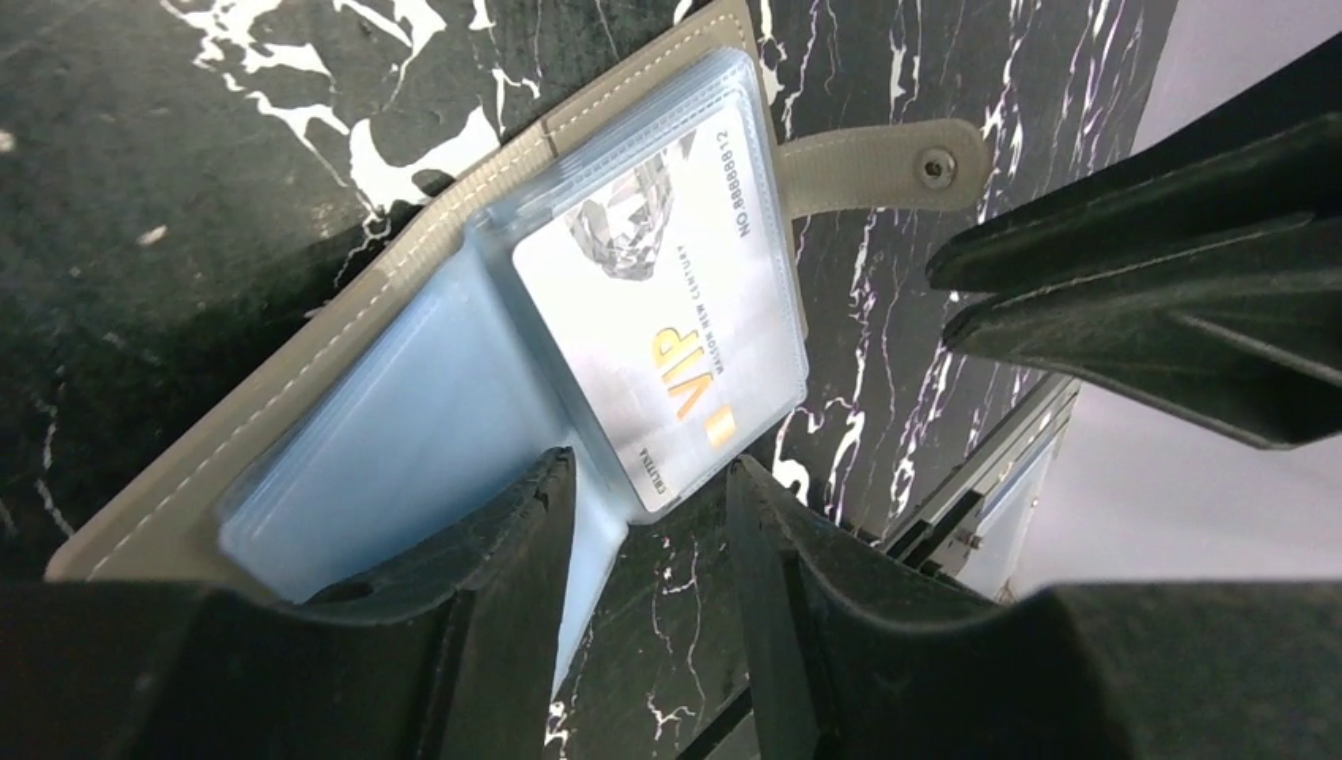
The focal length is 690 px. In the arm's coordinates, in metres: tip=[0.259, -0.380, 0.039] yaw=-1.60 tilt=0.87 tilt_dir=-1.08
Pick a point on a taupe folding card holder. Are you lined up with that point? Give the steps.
Taupe folding card holder: pixel (906, 165)
Spot straight below the gripper: (628, 456)
Gap right in the picture ≈ 0.062 m
Gap up in the picture ≈ 0.059 m
Picture right, in the arm's axes = (cos(yaw), sin(yaw)) = (cos(-1.60), sin(-1.60)) = (-0.029, -1.000)
Picture up, in the arm's axes = (-sin(yaw), cos(yaw)) = (1.000, -0.029)
Move = gap right × picture right + gap up × picture up = 0.062 × (-0.029, -1.000) + 0.059 × (1.000, -0.029) = (0.057, -0.064) m
Target = tip + move = (0.259, -0.380) + (0.057, -0.064) = (0.316, -0.444) m
Length of the move = √(0.057² + (-0.064)²) = 0.086 m
Lined up (within 0.02 m)? 0.086 ≥ 0.02, so no
